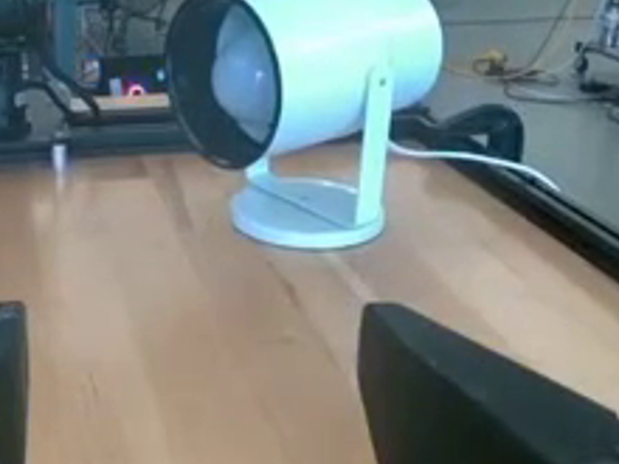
Looking at this photo, what's the depth of point x=513, y=234, in m?
Answer:
0.633 m.
Please tell me the depth of point x=609, y=338 as seen from the camera. Report lengths in m.
Answer:
0.511 m.
How much further from the camera does point x=319, y=153 appear to be than point x=178, y=338, in m?
Answer:
0.269 m.
which is nearer, point x=32, y=181 or point x=378, y=381
Answer:
Point x=378, y=381.
Depth to point x=336, y=23, please. Report lengths in m.
Answer:
0.535 m.
